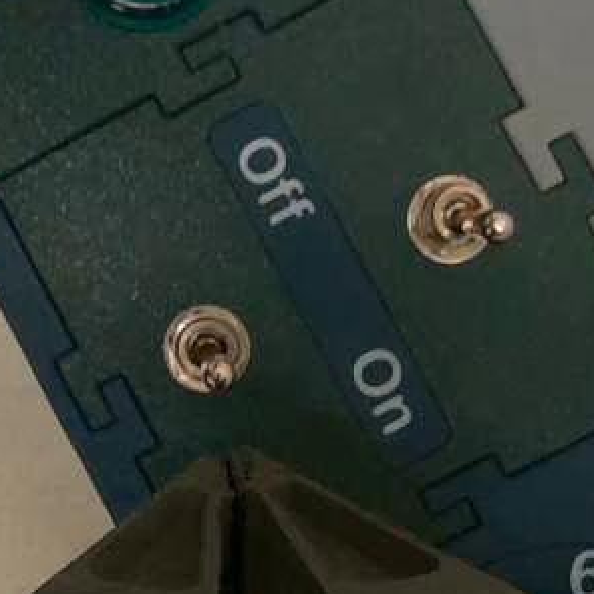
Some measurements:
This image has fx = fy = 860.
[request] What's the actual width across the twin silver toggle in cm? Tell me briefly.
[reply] Maybe 1.6cm.
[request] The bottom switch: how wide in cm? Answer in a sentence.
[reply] I'd put it at 1.7cm.
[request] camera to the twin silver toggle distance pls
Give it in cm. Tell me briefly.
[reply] Maybe 16.3cm.
